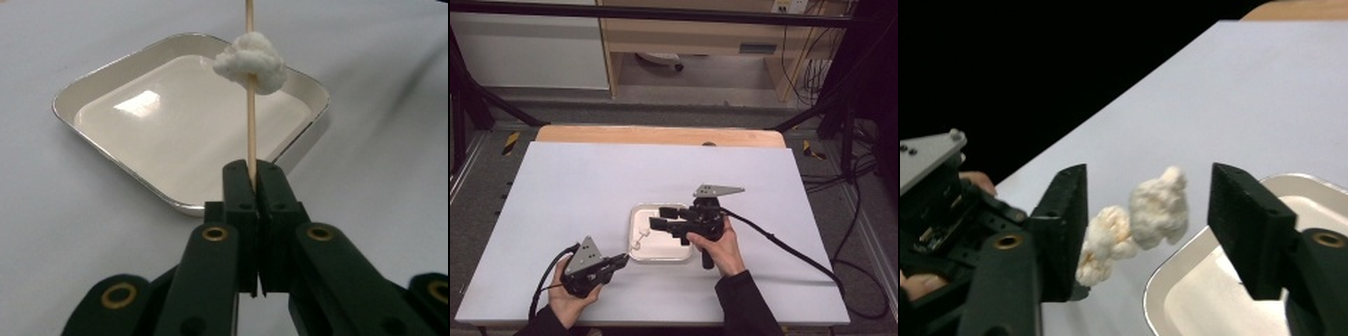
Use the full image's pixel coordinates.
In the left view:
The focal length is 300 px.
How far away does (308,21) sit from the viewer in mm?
348

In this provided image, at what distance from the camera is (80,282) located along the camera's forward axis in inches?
5.44

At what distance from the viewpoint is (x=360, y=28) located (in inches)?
13.47

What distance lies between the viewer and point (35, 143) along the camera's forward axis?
7.73 inches

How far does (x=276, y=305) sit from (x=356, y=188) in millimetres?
90

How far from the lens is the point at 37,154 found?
7.46 inches

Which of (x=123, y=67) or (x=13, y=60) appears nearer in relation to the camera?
(x=123, y=67)

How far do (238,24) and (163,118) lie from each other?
0.18m

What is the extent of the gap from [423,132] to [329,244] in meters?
0.20

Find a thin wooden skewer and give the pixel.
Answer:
[251, 133]

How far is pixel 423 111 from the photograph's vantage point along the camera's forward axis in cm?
24.1

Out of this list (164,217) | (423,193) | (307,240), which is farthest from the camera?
(423,193)

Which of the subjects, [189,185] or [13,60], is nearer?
[189,185]

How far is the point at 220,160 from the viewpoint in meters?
0.19

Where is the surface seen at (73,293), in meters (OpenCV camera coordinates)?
(-0.068, 0.056, 0.135)

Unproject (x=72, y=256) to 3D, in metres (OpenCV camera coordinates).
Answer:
(-0.074, 0.043, 0.146)

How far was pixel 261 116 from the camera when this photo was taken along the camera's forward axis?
22.3 cm

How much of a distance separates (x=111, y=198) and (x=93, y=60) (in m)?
0.16

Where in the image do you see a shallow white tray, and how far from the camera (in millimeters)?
(95, 91), 224 millimeters
